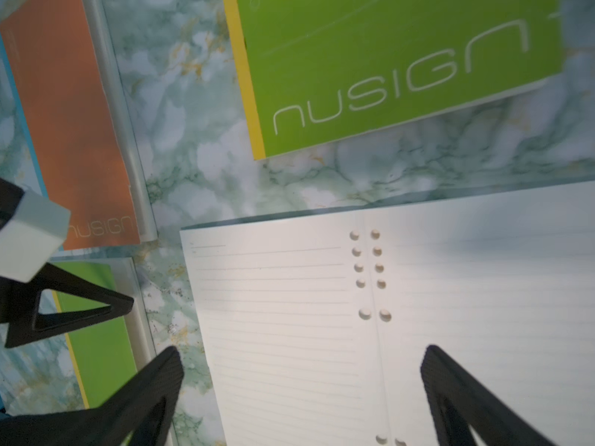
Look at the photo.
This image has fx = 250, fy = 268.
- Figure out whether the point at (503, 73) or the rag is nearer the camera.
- I can't answer that: there isn't a rag in the photo.
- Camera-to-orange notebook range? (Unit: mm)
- 214 mm
